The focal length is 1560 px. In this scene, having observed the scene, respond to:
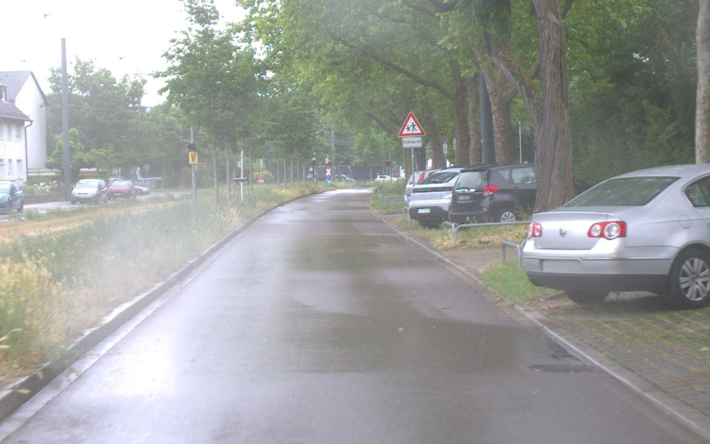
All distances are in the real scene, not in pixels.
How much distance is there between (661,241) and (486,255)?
38.7 feet

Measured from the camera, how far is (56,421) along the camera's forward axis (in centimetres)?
959

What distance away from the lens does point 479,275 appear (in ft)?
76.0

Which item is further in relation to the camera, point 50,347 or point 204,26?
point 204,26

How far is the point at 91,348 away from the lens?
12275mm

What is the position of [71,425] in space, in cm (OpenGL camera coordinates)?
(-173, -123, -954)

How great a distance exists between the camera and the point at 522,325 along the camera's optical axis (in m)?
16.1

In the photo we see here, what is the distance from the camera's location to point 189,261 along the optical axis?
2239cm

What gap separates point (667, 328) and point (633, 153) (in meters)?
32.5

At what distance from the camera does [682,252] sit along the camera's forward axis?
52.2ft

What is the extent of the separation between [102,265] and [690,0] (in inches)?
1154

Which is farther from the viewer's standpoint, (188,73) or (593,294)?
(188,73)

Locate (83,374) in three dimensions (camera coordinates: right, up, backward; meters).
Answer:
(-2.03, -1.14, -11.70)

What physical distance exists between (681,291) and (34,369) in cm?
734

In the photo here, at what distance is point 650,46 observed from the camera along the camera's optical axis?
43.4 meters

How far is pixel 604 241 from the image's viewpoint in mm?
15932

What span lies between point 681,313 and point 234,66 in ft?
109

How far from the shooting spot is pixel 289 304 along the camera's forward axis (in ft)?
60.0

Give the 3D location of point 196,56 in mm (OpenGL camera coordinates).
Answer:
(-4910, 5073, -48171)

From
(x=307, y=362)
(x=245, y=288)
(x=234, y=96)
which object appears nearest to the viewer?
(x=307, y=362)

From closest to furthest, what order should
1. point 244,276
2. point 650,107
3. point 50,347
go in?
point 50,347, point 244,276, point 650,107

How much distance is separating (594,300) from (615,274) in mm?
1538

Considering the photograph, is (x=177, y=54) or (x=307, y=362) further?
(x=177, y=54)
